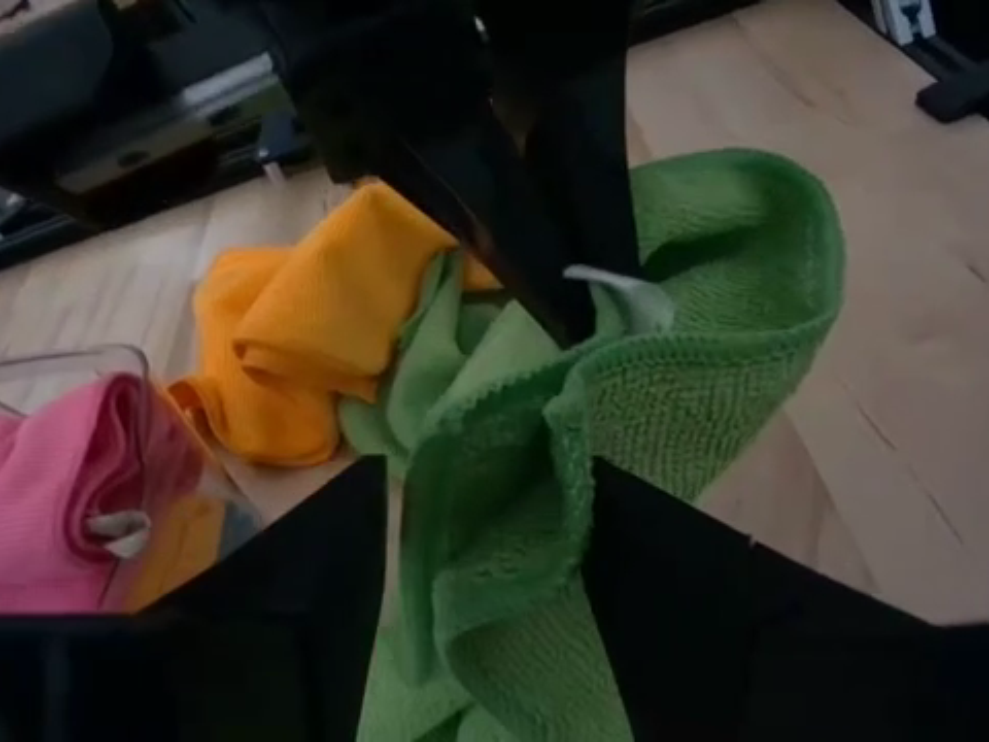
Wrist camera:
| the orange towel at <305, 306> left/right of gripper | left |
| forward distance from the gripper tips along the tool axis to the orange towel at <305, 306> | 19.1cm |
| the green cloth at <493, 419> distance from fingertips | 1.3cm |
